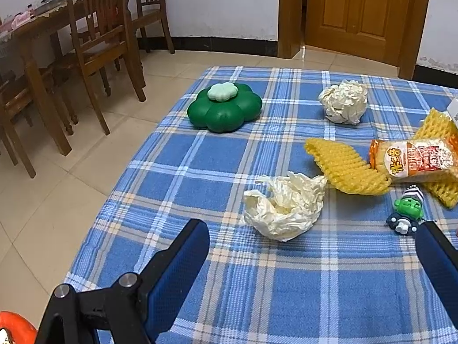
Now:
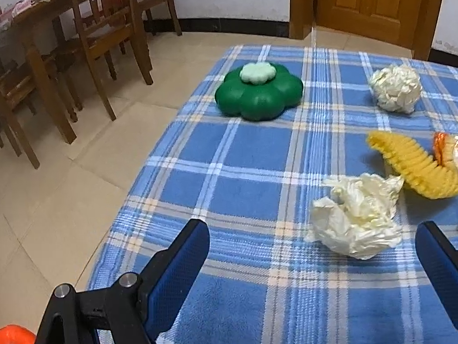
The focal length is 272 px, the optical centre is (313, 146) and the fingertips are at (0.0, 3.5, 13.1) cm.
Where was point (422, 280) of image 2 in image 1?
[342, 266]
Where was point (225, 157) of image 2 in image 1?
[191, 162]
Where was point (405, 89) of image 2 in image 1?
[348, 103]
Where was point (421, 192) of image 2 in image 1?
[338, 188]
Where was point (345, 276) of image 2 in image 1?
[274, 257]
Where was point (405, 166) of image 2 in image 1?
[328, 167]
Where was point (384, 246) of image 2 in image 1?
[296, 229]
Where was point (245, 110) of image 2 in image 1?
[209, 124]
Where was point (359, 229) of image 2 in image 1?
[277, 214]
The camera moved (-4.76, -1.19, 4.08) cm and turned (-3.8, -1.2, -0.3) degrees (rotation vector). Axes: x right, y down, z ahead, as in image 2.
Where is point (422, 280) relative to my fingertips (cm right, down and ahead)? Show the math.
Same point in image 1: (342, 266)
Lens distortion: too large to triangulate
Estimated depth ≈ 15.8 cm
Right of the camera ≈ 7.3 cm
Down from the camera ≈ 9.1 cm
From the fingertips = (right, down, depth) − fingertips = (7.3, 9.1, 15.8) − (0.0, 3.5, 13.1) = (7.3, 5.6, 2.7) cm
Between the fingers? no
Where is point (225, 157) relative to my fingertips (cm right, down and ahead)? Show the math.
Same point in image 1: (191, 162)
Lens distortion: too large to triangulate
Estimated depth ≈ 23.4 cm
Right of the camera ≈ -7.9 cm
Down from the camera ≈ 1.0 cm
From the fingertips = (right, down, depth) − fingertips = (-7.9, 1.0, 23.4) − (0.0, 3.5, 13.1) = (-7.9, -2.5, 10.3) cm
Between the fingers? no
